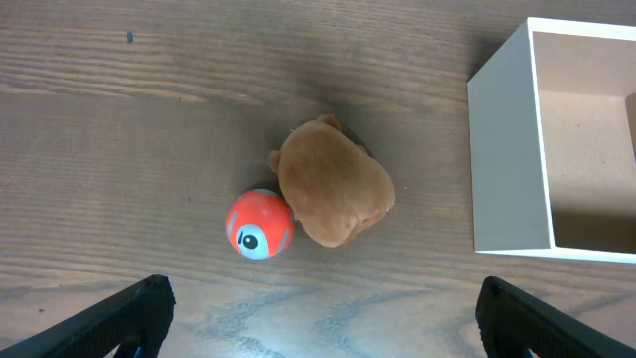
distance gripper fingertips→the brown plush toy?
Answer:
approximately 14.4 cm
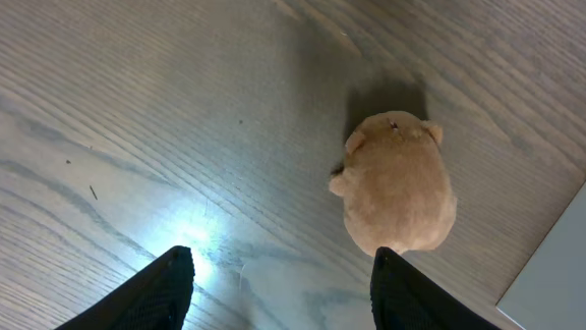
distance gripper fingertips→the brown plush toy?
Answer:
approximately 14.6 cm
